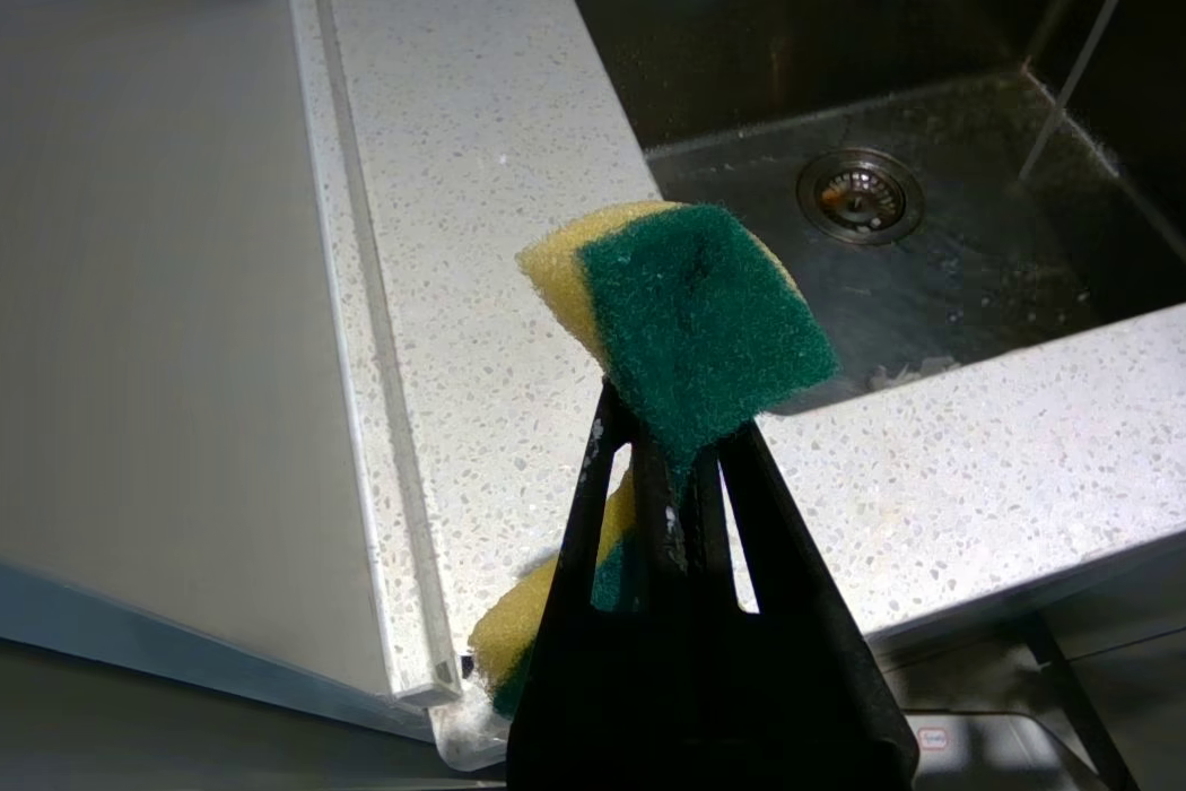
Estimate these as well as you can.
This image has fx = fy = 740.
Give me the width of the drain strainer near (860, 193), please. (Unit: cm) Approximately 11.3 cm.
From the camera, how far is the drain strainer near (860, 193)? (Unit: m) Approximately 0.670 m.
